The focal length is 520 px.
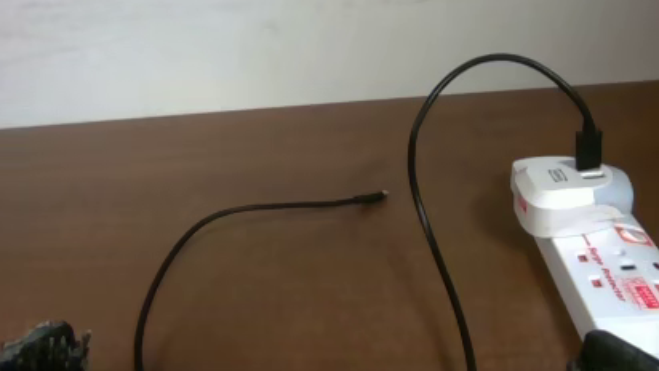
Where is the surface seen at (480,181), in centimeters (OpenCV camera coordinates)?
(13.2, -0.4, 45.3)

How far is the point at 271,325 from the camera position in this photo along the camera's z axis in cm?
33.4

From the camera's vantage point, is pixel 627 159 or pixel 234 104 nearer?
pixel 627 159

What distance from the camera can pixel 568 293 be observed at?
1.023 ft

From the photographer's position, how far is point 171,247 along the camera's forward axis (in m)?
0.416

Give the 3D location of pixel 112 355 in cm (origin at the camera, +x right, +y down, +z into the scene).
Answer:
(-13.4, 10.5, 32.5)

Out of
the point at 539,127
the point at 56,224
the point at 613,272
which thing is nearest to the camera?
the point at 613,272

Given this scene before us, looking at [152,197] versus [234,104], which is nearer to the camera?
[152,197]

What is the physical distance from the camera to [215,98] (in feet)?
2.056

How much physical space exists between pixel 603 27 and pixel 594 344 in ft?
1.897

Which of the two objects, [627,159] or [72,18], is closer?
[627,159]

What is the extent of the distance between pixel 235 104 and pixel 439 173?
281mm

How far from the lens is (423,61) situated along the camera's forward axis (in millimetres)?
594

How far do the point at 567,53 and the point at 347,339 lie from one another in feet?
1.453

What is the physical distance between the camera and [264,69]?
0.606 metres

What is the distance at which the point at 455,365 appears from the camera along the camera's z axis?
296mm

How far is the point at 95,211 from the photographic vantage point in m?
0.469

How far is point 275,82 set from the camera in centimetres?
61.4

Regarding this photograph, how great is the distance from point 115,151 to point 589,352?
0.561 m

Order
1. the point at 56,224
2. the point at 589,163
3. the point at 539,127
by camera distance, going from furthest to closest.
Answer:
the point at 539,127
the point at 56,224
the point at 589,163

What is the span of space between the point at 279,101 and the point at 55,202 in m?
0.267

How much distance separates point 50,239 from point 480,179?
0.373m

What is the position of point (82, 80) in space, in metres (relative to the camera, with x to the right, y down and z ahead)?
(-0.298, -0.127, 0.621)
